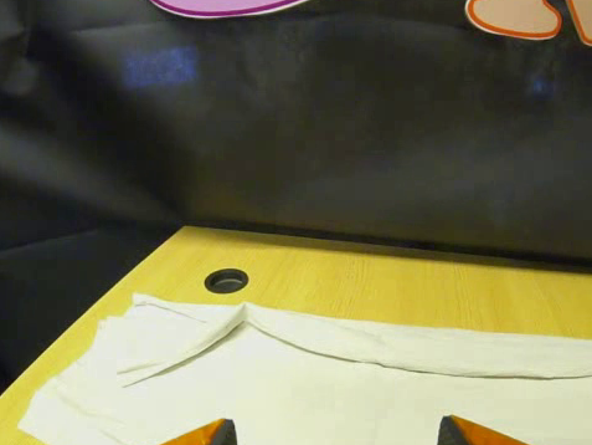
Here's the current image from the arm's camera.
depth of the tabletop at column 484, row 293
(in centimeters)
44.2

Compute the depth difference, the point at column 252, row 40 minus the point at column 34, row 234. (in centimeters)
-14.3

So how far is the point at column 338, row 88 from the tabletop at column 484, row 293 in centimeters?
32.6

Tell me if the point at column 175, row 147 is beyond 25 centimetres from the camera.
Yes.

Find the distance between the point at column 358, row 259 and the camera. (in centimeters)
53.3

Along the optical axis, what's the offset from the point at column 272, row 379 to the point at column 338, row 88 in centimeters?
8.5

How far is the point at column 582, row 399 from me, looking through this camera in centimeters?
26.0

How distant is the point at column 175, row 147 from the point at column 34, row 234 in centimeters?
28.6

